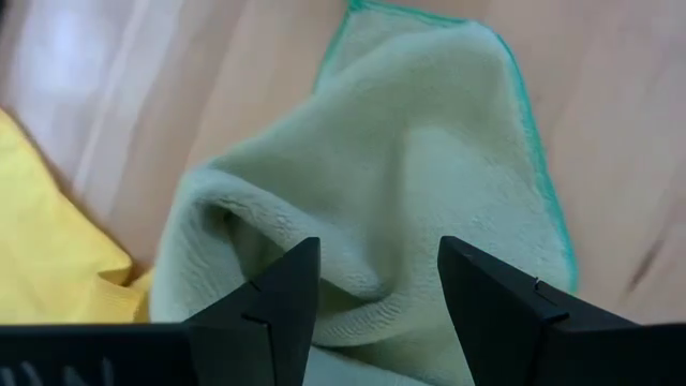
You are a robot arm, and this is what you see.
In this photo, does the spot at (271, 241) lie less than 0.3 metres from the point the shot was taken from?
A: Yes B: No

A

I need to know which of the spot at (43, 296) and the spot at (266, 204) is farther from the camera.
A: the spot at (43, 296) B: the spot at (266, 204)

A

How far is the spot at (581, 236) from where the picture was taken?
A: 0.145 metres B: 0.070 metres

A

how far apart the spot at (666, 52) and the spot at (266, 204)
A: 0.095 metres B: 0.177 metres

B

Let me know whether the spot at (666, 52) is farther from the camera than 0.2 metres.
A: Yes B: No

B

